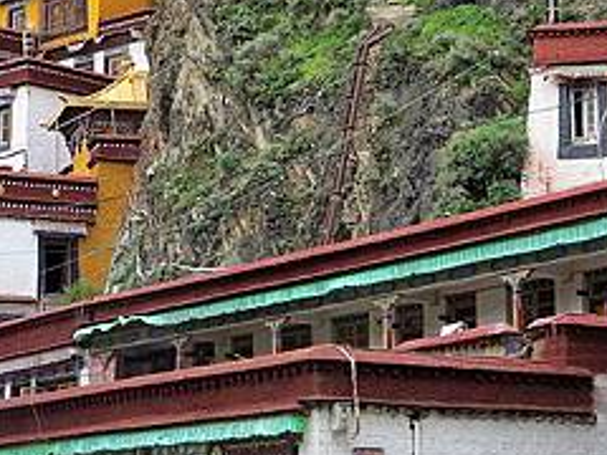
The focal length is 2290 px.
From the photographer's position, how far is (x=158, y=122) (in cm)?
7252

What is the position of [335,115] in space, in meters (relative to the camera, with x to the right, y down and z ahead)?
(0.88, -3.14, 63.86)

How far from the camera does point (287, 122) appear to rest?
2612 inches

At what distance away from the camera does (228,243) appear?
63.8 meters

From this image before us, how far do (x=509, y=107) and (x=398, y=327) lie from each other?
54.6 ft

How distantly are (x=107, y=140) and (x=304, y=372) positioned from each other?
4185 centimetres

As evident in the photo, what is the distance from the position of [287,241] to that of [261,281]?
17.6 m

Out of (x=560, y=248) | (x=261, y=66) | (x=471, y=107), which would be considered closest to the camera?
(x=560, y=248)

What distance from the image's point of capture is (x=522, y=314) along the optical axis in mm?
40812

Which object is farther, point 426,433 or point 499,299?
point 499,299

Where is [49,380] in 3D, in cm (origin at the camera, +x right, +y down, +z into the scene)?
(-577, 347, 5164)

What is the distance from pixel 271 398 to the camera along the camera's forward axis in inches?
1295

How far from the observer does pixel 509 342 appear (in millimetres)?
35987

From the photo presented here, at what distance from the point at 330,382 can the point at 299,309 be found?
38.9 ft

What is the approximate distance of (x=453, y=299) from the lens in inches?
1682

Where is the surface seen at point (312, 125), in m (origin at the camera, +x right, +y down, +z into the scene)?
(0.25, -2.90, 64.76)

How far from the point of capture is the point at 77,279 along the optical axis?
69.7m

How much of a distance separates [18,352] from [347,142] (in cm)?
1360

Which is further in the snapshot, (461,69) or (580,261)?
(461,69)

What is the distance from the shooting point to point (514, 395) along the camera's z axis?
33720mm

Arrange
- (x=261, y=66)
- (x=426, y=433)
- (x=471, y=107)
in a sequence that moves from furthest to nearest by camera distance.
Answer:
(x=261, y=66) > (x=471, y=107) > (x=426, y=433)

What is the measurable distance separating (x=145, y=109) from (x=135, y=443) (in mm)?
41232

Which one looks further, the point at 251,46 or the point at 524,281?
the point at 251,46
